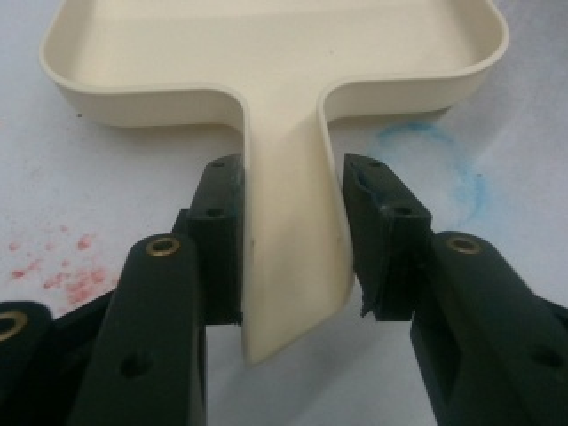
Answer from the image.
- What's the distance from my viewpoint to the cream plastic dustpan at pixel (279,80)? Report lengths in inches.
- 5.9 inches
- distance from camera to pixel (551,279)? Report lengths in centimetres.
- 13.4 centimetres
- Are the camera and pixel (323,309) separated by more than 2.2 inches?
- Yes
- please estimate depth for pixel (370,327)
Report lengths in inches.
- 5.1 inches
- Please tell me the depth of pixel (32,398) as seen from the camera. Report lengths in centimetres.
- 5.1 centimetres
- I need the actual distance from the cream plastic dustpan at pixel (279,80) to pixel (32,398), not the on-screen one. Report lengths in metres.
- 0.129 metres
